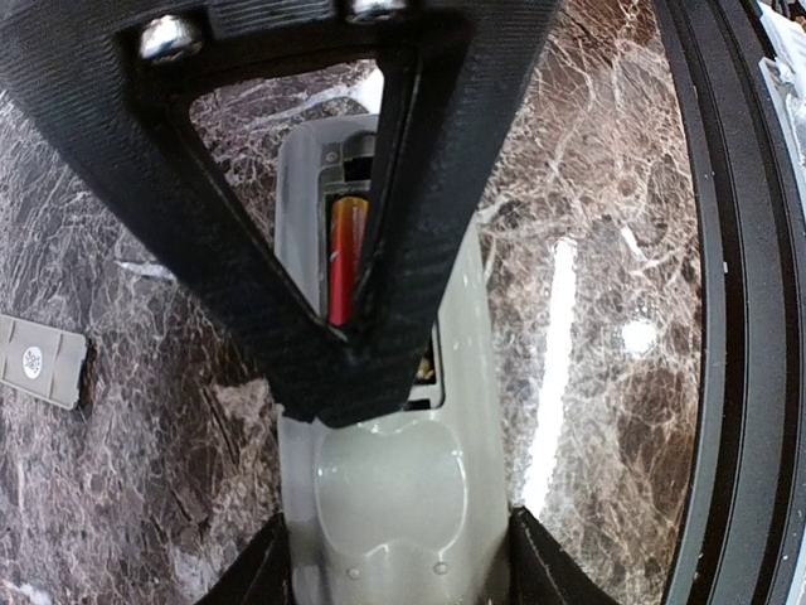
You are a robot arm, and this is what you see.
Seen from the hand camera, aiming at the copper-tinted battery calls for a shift up.
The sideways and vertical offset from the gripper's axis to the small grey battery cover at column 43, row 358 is 4.6 in left and 1.0 in up.
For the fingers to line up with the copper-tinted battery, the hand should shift 0.5 in left.
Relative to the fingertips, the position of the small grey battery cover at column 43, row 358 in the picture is higher.
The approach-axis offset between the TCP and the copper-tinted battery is 1.2 in.
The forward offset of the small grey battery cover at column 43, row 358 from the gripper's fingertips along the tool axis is 1.2 in.
